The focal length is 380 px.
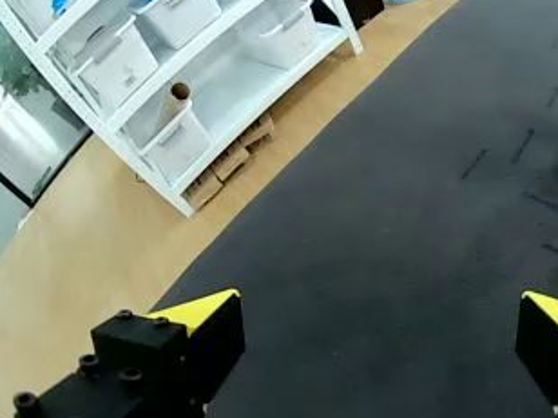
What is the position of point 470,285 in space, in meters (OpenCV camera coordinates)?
(0.146, 0.064, 0.270)

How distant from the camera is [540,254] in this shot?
249mm

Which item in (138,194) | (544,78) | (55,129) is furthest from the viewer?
(55,129)

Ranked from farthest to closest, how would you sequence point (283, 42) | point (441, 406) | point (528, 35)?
point (283, 42) → point (528, 35) → point (441, 406)

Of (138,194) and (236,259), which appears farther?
(138,194)

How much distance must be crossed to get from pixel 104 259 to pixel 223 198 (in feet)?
2.528

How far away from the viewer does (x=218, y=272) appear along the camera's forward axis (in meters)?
0.407

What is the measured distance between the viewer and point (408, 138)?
0.377 meters

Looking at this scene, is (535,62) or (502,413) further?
(535,62)

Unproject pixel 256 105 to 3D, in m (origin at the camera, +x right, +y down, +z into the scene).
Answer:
(-0.104, -0.424, 1.555)

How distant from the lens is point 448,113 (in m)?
0.368

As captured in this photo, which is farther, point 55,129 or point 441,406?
point 55,129

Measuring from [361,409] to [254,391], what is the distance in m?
0.099

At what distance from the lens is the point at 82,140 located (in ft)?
8.912

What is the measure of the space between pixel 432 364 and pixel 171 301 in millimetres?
286

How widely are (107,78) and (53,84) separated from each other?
20.6 centimetres

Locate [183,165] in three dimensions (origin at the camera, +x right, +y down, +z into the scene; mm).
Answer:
(-398, -167, 1541)

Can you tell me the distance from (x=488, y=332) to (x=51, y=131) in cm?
309.1

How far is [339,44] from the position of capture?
1.606 metres

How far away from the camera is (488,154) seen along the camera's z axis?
31.8cm

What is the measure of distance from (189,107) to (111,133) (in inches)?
12.51

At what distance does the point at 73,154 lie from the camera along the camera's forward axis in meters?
2.723

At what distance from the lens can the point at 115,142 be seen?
4.287ft
